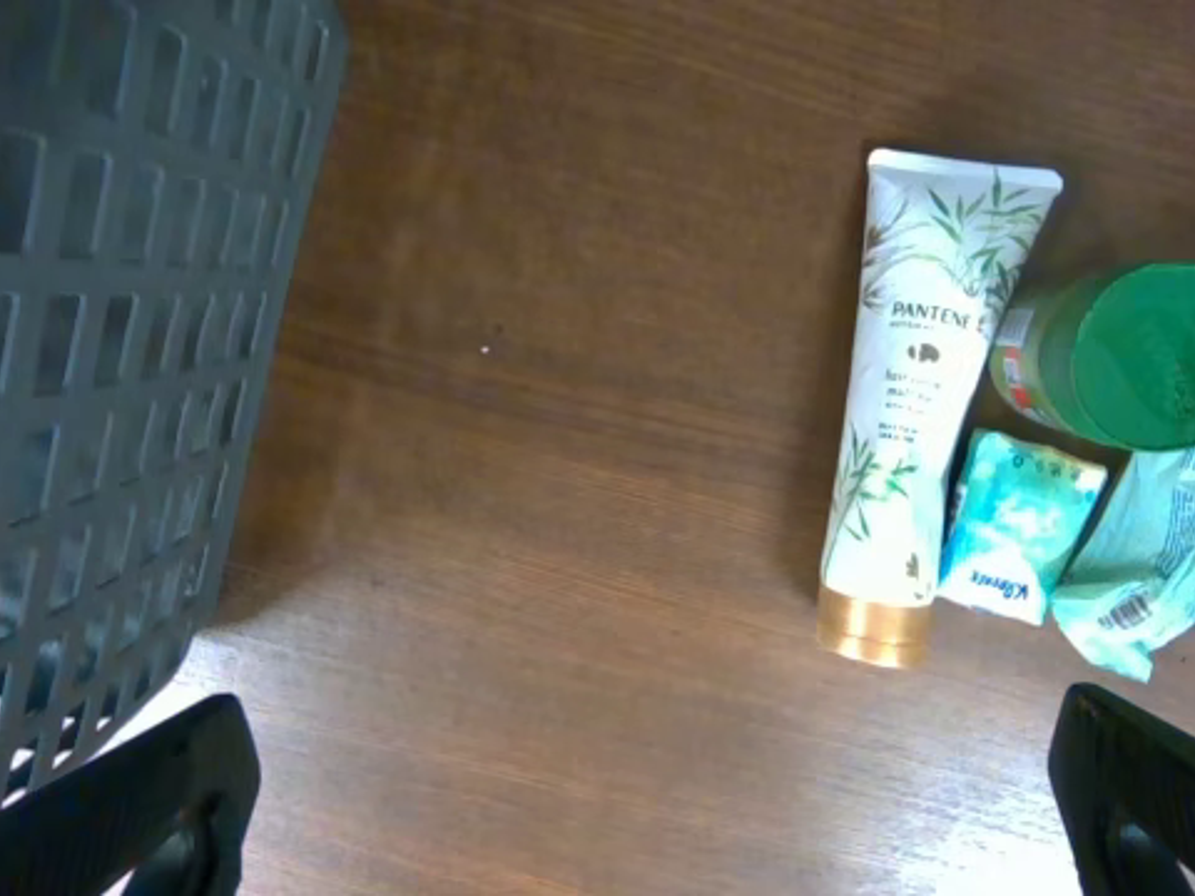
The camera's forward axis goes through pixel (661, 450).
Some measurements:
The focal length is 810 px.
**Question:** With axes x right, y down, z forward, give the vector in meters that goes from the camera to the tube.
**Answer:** 0.121, -0.096, 0.326

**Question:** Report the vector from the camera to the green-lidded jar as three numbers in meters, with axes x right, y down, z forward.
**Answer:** 0.161, -0.034, 0.274

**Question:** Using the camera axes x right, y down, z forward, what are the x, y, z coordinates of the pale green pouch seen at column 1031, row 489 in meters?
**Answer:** 0.155, 0.016, 0.336

